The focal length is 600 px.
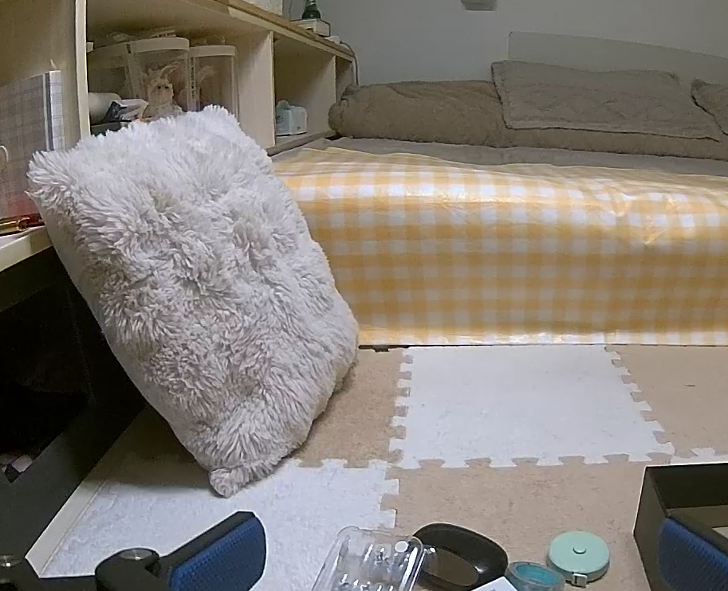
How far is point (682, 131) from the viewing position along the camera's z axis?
1685 mm

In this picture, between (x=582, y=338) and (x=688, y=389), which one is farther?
(x=582, y=338)

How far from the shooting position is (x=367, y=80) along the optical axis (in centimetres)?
212.4

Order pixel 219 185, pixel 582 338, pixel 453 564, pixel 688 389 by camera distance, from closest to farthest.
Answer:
pixel 453 564 → pixel 219 185 → pixel 688 389 → pixel 582 338

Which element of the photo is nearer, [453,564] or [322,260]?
[453,564]

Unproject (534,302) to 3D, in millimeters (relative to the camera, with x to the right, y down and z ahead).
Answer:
(235, 7, 803)

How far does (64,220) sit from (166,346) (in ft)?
0.477

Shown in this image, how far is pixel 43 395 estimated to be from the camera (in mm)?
640

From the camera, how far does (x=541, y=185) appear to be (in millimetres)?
758

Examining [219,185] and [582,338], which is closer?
[219,185]

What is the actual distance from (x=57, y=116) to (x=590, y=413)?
2.167 ft

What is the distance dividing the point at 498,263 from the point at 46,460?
1.949ft

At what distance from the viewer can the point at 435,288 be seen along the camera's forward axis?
815mm

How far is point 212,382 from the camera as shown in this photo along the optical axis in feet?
1.722

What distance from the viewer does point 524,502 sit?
1.617 ft

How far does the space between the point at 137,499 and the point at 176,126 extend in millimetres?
394

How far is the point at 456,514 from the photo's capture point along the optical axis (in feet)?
1.598

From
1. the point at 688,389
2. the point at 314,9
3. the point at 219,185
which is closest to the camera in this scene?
the point at 219,185

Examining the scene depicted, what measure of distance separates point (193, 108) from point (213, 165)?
55.0 cm

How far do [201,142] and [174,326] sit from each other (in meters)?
0.229

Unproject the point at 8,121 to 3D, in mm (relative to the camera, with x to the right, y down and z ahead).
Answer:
(-374, -191, 522)

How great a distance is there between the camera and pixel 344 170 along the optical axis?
2.690ft

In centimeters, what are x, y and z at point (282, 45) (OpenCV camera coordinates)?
(-22.3, -63.8, 141.9)
